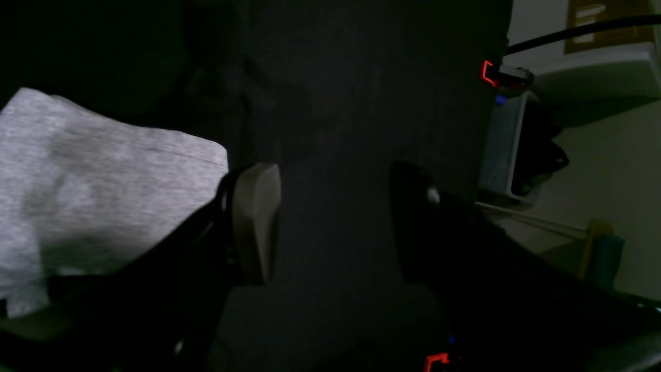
- How far is the point at (348, 277) to the point at (76, 134)? Answer in meters. No need to be exact.
= 0.29
- Can you tell how far the point at (42, 284) is from the camera? Answer in meters. No need to be exact.
= 0.18
- What's farther from the viewpoint: the point at (370, 20) or the point at (604, 264)?
= point at (604, 264)
- Could you estimate how far the point at (58, 148) is from the camera? Answer in meters. No need to be exact.
= 0.18
- From the camera's point of view, how much farther is the point at (348, 277) than the point at (99, 33)? Answer in meters. No need to be exact.
= 0.16
